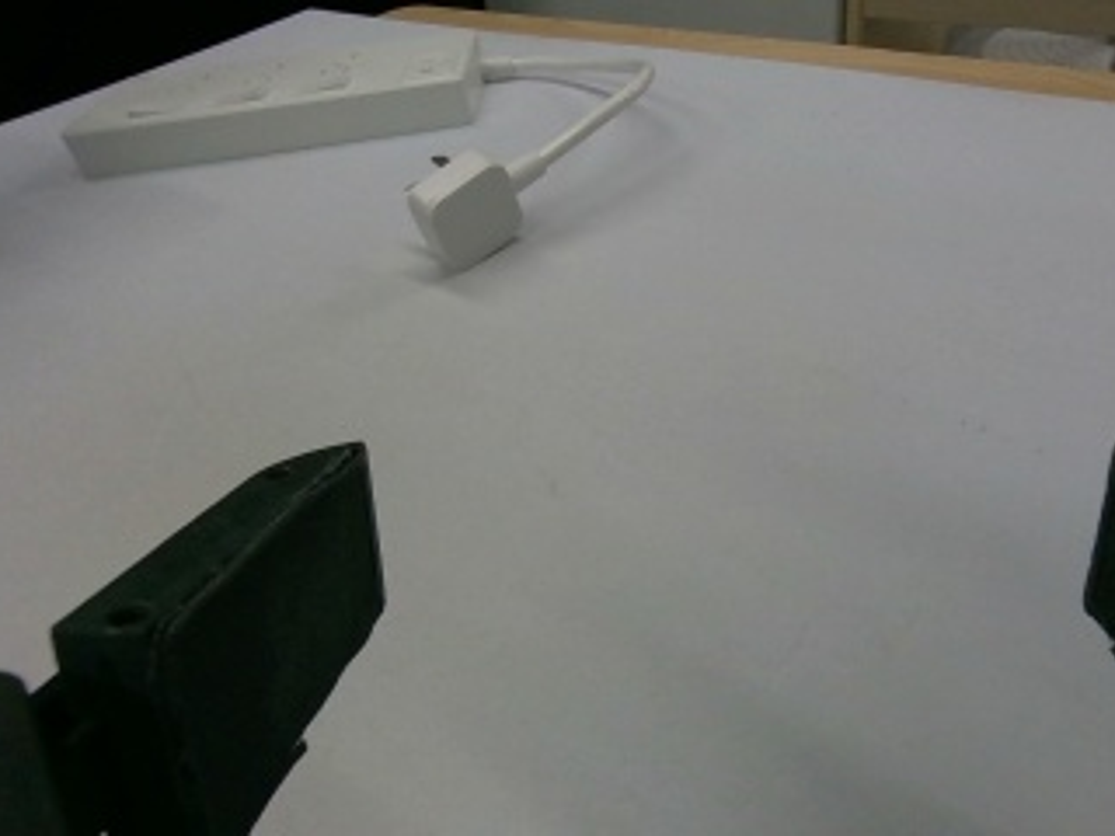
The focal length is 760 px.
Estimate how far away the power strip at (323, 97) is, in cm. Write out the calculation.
Physical size ≈ 21.5 cm
Opposite edges: (63, 136), (477, 75)
Size in pixels = √((477 - 63)² + (136 - 75)²) = 418 px
Depth = focal length · physical size / size in pixels = 760 · 21.5 / 418 = 39.1 cm
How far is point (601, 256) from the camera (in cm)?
29.0
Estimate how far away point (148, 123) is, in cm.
39.0
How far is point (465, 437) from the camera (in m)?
0.223
